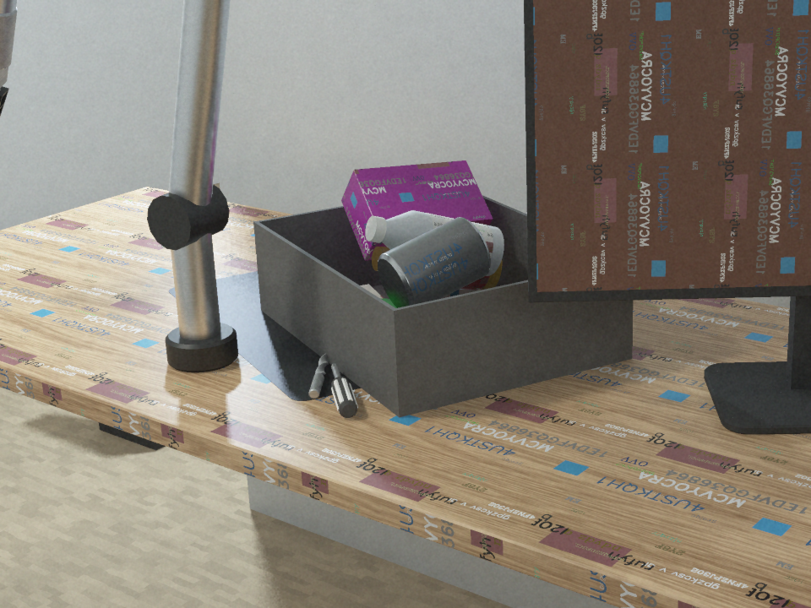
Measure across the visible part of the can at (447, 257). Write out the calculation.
True size ≈ 12.4 cm
Edges: (385, 288), (484, 240)
Size in the image = √((484 - 385)² + (288 - 240)²) = 110 px
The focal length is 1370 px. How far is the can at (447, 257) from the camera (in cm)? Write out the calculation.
Depth = focal length × true size / size in the image = 1370 × 12.4 / 110 = 154.4 cm
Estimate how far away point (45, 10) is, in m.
4.783
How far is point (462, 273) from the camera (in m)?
1.523
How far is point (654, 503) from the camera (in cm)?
124.2
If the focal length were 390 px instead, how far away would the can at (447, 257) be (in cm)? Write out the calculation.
Depth = focal length × true size / size in the image = 390 × 12.4 / 110 = 44.0 cm
